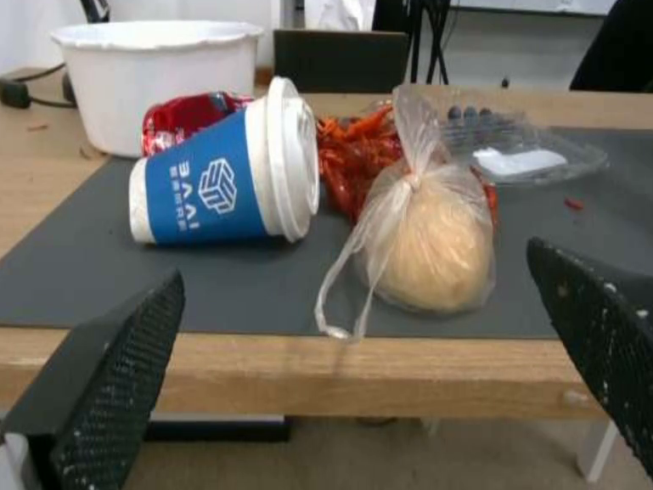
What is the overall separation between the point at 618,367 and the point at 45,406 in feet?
0.355

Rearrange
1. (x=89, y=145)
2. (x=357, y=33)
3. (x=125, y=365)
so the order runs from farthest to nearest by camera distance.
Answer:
(x=357, y=33) → (x=89, y=145) → (x=125, y=365)

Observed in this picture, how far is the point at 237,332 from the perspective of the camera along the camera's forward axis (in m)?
0.234

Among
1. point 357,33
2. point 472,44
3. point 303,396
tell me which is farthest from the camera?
point 472,44

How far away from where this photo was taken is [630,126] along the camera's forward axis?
0.634 metres

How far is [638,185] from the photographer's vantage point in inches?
17.46

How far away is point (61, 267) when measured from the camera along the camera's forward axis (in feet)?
0.899

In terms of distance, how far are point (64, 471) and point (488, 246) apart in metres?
0.236

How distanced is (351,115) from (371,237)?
0.391 m

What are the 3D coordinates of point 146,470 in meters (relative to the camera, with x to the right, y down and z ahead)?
(-0.474, 0.443, 1.087)

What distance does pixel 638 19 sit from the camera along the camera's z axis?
1.620m

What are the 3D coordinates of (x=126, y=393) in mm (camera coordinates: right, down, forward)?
(-41, 23, 84)

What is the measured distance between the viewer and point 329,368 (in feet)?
0.713

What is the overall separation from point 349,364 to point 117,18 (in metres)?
0.751

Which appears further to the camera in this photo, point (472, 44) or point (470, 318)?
point (472, 44)

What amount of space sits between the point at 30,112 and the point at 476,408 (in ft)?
2.007

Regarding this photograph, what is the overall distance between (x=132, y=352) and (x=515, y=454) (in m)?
1.333

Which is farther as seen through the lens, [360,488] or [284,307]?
[360,488]

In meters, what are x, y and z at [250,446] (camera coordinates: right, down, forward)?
(-0.212, 0.420, 1.163)

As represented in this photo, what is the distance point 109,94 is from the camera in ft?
1.279

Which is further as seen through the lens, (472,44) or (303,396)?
(472,44)

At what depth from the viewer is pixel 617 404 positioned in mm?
87

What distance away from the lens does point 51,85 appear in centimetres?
64.2
